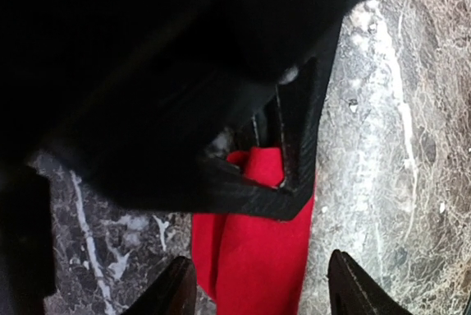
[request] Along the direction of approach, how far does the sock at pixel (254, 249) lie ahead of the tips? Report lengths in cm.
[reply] ~0.7 cm
